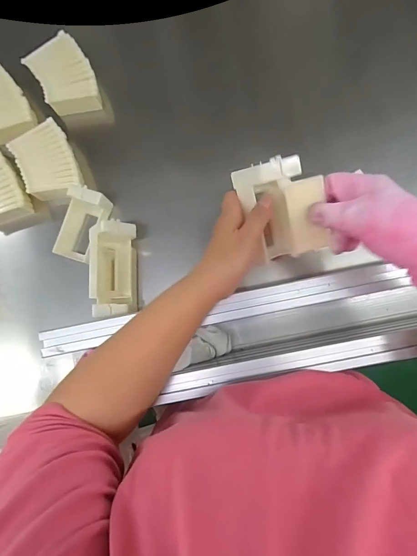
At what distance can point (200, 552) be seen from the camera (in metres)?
0.166

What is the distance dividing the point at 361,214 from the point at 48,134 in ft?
1.476

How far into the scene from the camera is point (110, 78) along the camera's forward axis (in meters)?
0.525

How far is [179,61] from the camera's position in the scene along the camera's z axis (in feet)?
1.671

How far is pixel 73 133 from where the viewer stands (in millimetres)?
576

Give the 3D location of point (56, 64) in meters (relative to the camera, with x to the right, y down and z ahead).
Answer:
(-0.230, -0.324, 0.518)

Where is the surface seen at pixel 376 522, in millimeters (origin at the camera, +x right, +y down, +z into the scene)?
(90, 132, 184)

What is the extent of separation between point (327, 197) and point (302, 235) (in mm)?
41

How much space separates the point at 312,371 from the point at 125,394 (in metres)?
0.191

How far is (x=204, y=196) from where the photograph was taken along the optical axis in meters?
0.566

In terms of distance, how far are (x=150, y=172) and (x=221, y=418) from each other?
409 millimetres

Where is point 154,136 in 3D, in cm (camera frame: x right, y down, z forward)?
(-8.4, -22.0, 53.1)

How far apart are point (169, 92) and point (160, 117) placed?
3.8 cm

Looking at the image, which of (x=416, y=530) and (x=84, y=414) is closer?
(x=416, y=530)

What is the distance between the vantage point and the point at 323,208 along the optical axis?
1.004 ft

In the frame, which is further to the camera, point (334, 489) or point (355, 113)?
point (355, 113)

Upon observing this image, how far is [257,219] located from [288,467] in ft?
0.670

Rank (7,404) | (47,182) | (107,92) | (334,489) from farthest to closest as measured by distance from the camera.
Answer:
(7,404), (107,92), (47,182), (334,489)

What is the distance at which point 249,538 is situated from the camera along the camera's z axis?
175mm

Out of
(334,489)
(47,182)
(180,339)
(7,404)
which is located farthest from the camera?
(7,404)

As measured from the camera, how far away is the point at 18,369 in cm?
69.1

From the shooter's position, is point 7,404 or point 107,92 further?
point 7,404

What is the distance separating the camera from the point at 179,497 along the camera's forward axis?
0.193m
